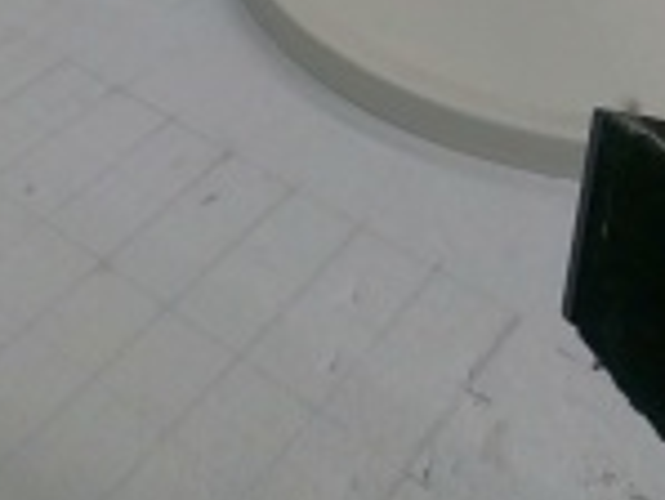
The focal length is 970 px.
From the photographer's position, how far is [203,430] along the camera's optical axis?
0.195m

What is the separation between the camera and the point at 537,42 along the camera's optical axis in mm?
274

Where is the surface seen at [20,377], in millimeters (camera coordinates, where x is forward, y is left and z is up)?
(197, 64, -27)

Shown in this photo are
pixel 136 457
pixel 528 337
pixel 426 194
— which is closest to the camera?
pixel 136 457

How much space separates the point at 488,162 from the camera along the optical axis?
256 millimetres

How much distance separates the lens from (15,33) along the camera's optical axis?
0.885 feet

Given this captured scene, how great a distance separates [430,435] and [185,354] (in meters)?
0.051

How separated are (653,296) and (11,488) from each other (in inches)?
5.06

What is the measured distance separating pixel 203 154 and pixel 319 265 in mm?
44

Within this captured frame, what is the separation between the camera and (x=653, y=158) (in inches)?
3.80

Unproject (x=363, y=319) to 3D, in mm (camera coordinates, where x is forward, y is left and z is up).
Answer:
(219, -6, -14)

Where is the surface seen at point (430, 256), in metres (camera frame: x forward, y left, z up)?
(0.233, -0.021, -0.001)

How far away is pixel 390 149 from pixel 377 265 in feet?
0.128

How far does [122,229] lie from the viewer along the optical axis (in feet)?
0.741

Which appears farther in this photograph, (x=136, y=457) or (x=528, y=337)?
(x=528, y=337)

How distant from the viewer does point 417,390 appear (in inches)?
8.23

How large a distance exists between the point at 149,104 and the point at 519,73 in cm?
9.7

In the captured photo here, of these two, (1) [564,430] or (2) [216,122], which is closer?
(1) [564,430]

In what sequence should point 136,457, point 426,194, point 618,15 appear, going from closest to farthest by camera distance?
point 136,457, point 426,194, point 618,15

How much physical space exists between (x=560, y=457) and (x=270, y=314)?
62mm

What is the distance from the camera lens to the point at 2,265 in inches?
8.44

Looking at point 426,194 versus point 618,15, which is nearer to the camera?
point 426,194

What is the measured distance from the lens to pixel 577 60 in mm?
270
